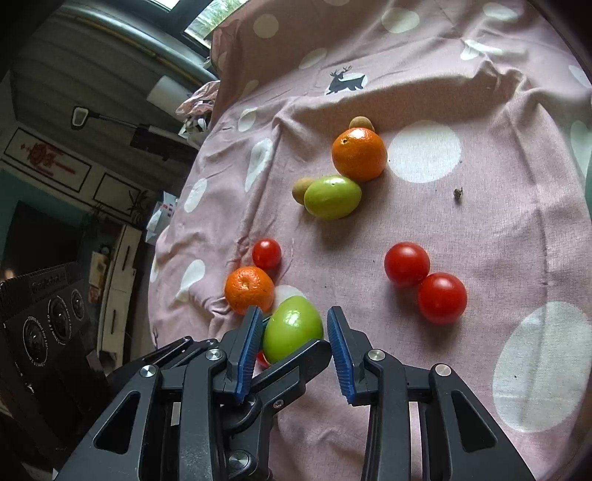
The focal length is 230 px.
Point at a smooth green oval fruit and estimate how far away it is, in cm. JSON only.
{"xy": [333, 196], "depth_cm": 16.1}
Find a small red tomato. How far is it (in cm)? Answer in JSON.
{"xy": [440, 294], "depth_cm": 10.0}
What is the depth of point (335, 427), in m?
0.10
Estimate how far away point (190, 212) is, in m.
0.37
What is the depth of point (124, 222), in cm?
171.4
